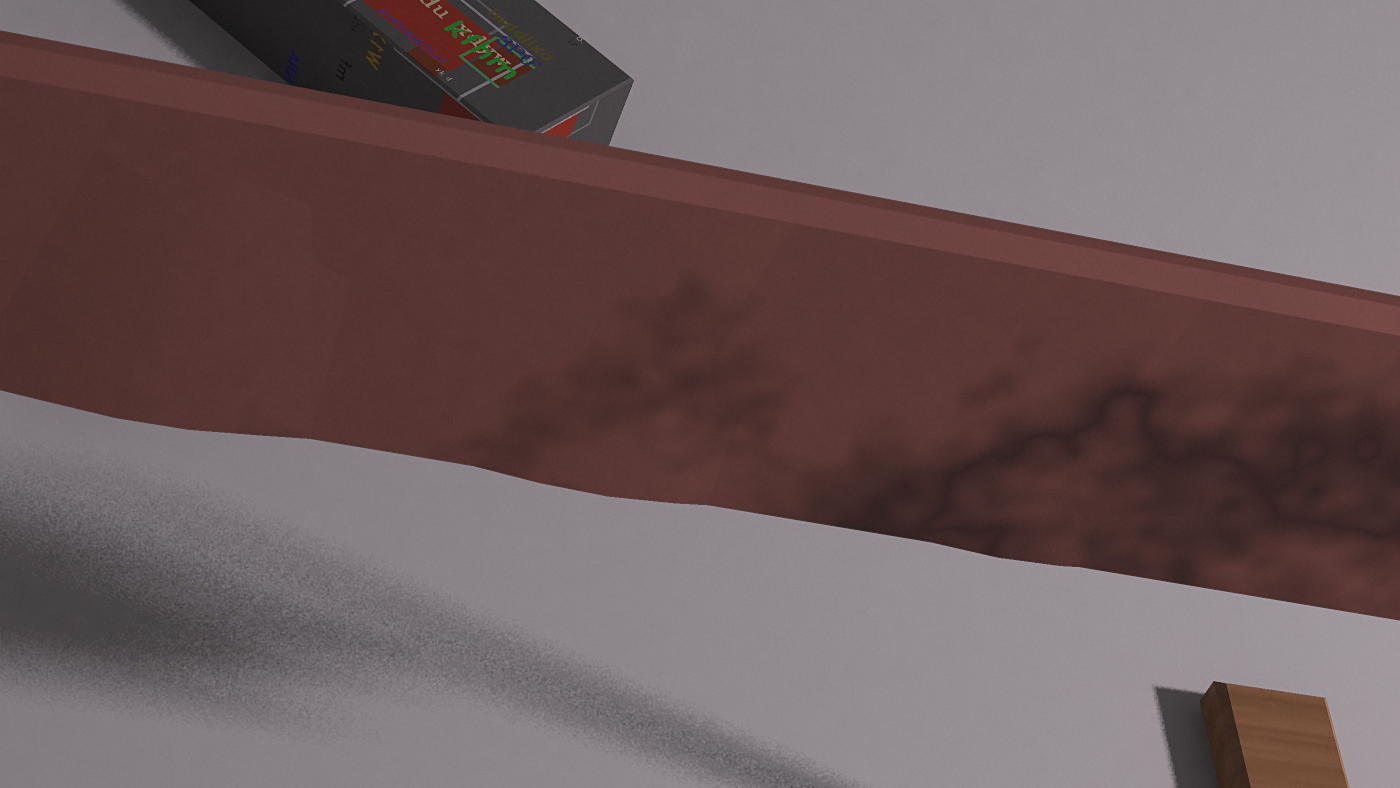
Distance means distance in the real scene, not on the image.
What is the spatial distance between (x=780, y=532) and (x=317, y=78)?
0.170m

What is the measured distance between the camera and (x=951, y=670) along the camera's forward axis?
2.304ft

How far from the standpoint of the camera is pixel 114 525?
0.654 meters

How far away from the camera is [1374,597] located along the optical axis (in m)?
0.549

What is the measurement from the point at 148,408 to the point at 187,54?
294 millimetres

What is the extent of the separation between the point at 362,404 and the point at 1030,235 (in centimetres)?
11.4

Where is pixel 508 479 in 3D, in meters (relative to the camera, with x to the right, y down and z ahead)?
(-0.045, 0.020, 0.700)

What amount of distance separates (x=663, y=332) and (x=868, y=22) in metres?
0.395

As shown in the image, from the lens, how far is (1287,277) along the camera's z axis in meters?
0.504

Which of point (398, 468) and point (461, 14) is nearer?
point (398, 468)

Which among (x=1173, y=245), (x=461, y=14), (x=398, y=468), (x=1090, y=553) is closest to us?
(x=1090, y=553)

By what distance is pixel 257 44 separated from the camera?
0.770 m

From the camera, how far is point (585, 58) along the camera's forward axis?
758 mm

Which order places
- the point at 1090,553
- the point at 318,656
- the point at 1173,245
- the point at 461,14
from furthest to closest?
1. the point at 1173,245
2. the point at 461,14
3. the point at 318,656
4. the point at 1090,553

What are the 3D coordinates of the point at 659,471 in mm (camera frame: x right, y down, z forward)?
(-7, 13, 511)

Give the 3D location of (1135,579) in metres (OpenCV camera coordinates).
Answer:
(0.108, 0.046, 0.742)

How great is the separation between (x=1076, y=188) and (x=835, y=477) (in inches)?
13.61

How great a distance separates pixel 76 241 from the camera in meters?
0.465

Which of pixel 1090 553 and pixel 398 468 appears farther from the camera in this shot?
pixel 398 468

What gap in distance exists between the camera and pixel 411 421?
50.0 centimetres

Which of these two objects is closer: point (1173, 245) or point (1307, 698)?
point (1307, 698)

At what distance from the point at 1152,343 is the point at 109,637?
0.249m

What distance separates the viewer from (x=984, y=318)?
492 mm
